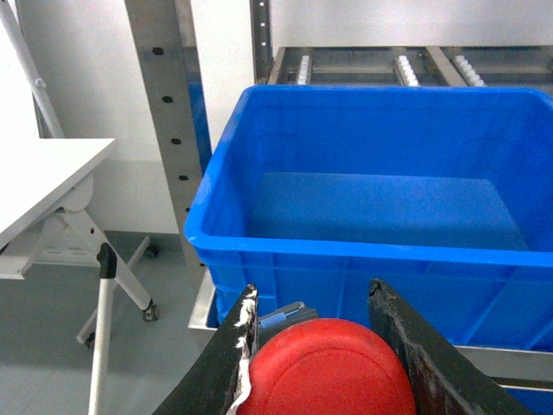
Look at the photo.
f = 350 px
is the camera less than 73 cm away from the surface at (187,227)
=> Yes.
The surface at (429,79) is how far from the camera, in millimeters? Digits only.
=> 956
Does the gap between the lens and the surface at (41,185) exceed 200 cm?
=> No.
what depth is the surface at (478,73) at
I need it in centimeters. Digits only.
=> 105.5
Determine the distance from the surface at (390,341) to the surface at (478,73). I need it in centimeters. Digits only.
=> 121.4
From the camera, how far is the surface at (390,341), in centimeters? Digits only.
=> 8.2
